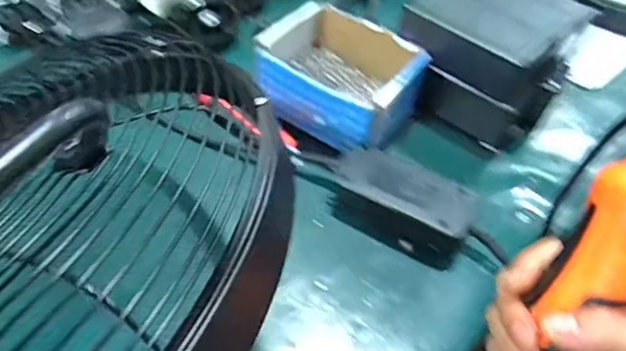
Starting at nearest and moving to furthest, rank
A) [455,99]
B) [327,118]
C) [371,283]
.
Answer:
[371,283]
[327,118]
[455,99]

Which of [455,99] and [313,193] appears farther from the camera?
[455,99]

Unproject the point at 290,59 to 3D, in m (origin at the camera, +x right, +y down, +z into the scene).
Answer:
(-0.023, -0.121, 0.566)

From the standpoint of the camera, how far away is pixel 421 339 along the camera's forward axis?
1.381 ft

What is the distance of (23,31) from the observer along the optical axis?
0.59 metres

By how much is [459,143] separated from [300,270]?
215 millimetres

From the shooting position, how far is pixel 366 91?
568 mm

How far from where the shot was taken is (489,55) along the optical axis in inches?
19.69

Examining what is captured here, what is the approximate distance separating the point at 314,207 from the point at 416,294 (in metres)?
0.12

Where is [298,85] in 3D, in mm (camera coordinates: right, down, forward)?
(-14, -83, 501)

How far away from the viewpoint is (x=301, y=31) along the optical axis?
569 mm

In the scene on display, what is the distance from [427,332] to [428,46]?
266 mm

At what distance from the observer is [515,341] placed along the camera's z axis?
0.30 m

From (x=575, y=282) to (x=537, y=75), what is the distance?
0.29 metres

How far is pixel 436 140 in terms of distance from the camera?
1.846 ft

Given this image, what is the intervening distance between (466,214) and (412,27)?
18.8 cm

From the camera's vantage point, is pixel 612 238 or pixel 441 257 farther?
pixel 441 257

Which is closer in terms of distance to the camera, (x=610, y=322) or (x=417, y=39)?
(x=610, y=322)

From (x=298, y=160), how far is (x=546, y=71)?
25.6 cm

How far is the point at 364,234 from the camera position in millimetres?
484

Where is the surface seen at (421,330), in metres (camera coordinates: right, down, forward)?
(0.084, 0.121, 0.426)

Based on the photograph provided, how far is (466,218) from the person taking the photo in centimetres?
46.3

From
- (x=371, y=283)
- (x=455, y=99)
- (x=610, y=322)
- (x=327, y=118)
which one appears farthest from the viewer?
(x=455, y=99)
